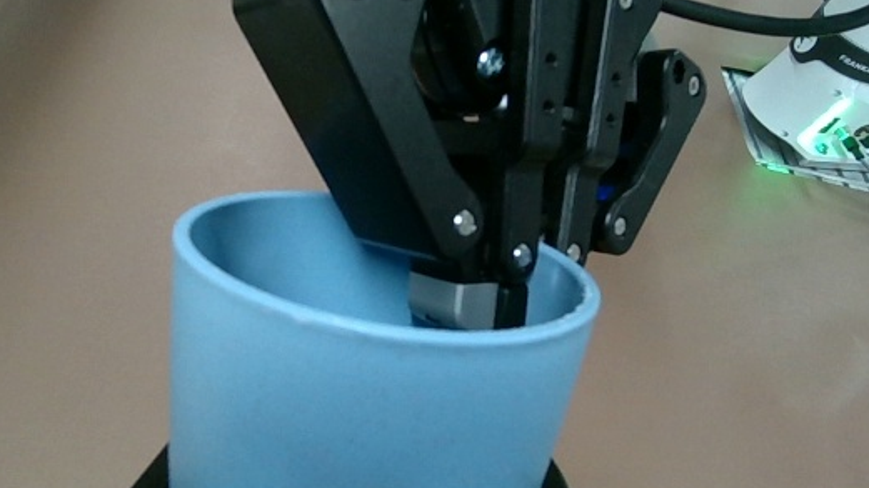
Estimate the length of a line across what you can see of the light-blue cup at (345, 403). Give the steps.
Actual size: about 7.0 cm
Opposite edges: (172, 401), (566, 406)
Size in the image = sqrt((566 - 172)^2 + (406 - 401)^2) = 394 px
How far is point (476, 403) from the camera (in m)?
0.100
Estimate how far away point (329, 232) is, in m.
0.148
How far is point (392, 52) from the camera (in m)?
0.118
